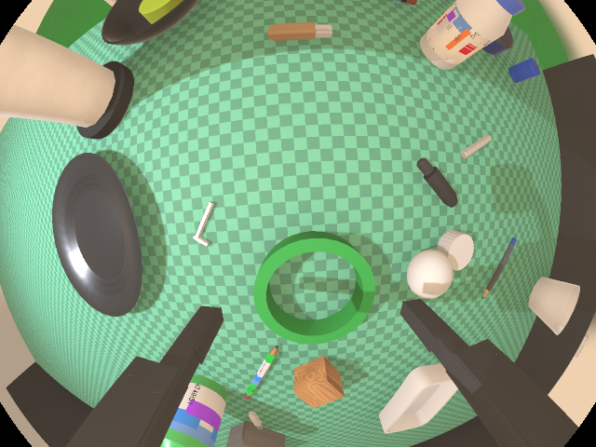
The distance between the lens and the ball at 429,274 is 14 centimeters.
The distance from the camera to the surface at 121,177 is 16 centimeters.
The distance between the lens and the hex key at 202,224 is 17 centimeters.
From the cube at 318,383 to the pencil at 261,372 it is 7 centimeters.
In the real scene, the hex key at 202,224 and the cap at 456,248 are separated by 22 centimeters, point to point.
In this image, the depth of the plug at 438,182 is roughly 15 centimeters.
